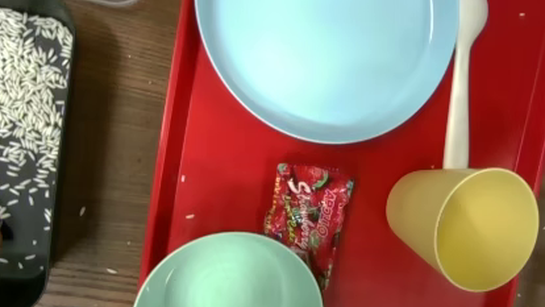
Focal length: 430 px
Of the two, the point at (535, 179) and the point at (36, 124), the farther is the point at (535, 179).
The point at (232, 21) is at a depth of 29.1 cm.
The point at (371, 222) lies at a distance from the point at (36, 124) of about 23.9 cm.
The distance between the lens and the point at (285, 30) is 29.9 cm.
The point at (294, 66) appears at a camera distance of 30.1 cm.
